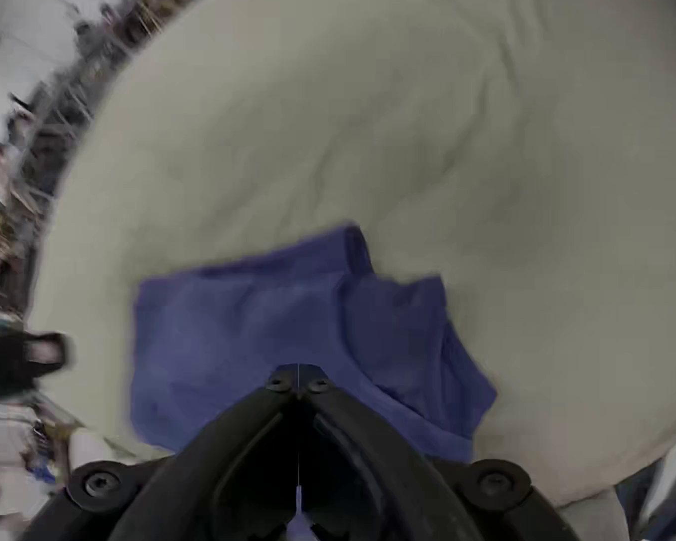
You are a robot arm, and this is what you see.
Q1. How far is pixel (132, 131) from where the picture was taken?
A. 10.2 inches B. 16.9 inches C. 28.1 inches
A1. B

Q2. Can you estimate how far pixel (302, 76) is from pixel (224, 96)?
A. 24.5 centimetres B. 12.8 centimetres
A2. B

